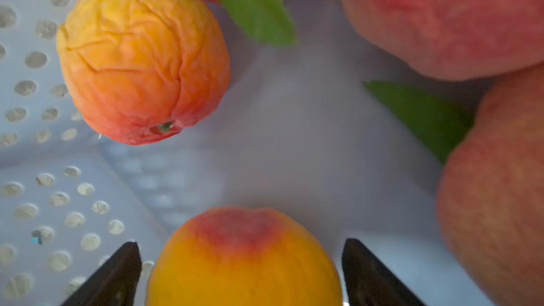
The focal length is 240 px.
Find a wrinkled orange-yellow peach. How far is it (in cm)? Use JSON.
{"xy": [143, 53], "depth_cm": 8.0}
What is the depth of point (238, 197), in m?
0.132
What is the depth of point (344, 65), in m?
0.108
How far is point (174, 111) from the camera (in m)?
0.092
